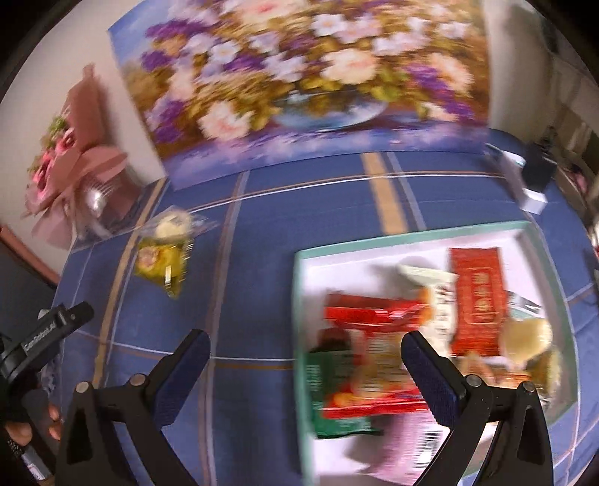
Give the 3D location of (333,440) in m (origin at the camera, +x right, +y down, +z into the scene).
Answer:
(0.025, 0.148, 0.148)

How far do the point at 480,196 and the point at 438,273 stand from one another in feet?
0.58

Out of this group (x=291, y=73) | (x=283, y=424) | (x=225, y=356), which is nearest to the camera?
(x=283, y=424)

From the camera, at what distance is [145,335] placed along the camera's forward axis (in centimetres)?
23.8

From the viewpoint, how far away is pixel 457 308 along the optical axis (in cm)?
16.6

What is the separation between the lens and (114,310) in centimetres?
27.1

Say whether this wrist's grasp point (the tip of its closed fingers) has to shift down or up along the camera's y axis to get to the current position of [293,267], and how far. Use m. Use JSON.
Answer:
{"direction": "up", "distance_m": 0.031}

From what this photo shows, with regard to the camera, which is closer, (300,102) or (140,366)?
(140,366)

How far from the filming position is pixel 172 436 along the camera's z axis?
0.17m

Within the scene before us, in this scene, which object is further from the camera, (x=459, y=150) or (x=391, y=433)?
(x=459, y=150)

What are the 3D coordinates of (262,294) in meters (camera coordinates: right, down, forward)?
(-0.042, 0.033, 0.236)

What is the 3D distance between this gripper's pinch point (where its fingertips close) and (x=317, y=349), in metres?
0.06

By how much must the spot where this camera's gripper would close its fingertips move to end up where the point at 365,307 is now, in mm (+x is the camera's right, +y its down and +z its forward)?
(48, -1, 46)

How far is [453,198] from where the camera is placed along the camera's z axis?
0.813 feet

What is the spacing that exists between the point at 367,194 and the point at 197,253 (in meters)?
0.24

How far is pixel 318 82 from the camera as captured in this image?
9.61 inches

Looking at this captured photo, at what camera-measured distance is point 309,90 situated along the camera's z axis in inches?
9.99

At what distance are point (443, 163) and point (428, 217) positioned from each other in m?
0.13

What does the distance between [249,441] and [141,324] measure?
20.7 cm

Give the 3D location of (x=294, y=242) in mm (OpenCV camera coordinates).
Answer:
(-10, -24, 262)

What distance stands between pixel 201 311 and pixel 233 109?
28.7 cm

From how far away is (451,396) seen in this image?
0.06 m

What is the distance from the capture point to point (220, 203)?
0.33m

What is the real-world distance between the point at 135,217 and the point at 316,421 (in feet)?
1.61

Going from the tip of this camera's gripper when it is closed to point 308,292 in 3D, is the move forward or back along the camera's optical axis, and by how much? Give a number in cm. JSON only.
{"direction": "forward", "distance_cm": 9.1}

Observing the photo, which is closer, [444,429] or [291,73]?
[444,429]

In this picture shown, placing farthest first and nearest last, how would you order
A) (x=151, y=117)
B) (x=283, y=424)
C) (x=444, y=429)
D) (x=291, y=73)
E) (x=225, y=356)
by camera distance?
1. (x=151, y=117)
2. (x=291, y=73)
3. (x=225, y=356)
4. (x=283, y=424)
5. (x=444, y=429)
